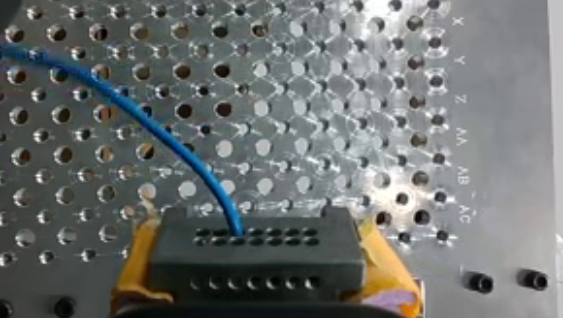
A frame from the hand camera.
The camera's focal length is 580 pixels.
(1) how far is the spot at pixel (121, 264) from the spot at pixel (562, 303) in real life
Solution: approximately 24.2 centimeters
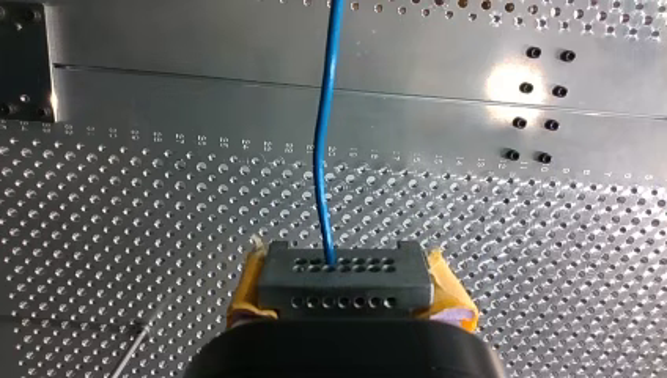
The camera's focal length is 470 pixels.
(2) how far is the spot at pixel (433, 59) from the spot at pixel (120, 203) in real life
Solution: approximately 31.9 centimeters
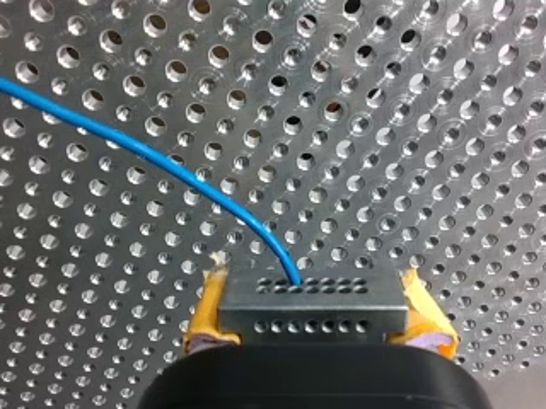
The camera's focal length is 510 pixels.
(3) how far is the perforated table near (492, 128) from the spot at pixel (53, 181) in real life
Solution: approximately 21.3 centimeters
